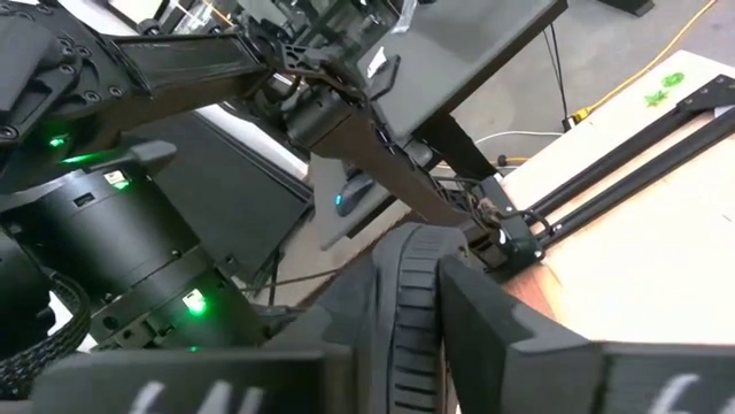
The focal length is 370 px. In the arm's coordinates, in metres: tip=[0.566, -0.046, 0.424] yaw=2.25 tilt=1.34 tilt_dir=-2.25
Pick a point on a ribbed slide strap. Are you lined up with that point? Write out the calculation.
Ribbed slide strap: at (414, 300)
Spot straight below the gripper: (410, 270)
Error right in the image ≈ 0.002 m
Error up in the image ≈ -0.013 m
Image right, in the arm's axes = (cos(yaw), sin(yaw)) = (cos(2.25), sin(2.25)) = (-0.628, 0.778)
Image up, in the arm's axes = (-sin(yaw), cos(yaw)) = (-0.778, -0.628)
Move = error right × image right + error up × image up = 0.002 × (-0.628, 0.778) + (-0.013) × (-0.778, -0.628) = (0.009, 0.010) m
New position = tip + move = (0.566, -0.046) + (0.009, 0.010) = (0.575, -0.036) m
Length of the move = √(0.009² + 0.010²) = 0.013 m
Lined up (within 0.02 m)? 0.013 < 0.02, so yes
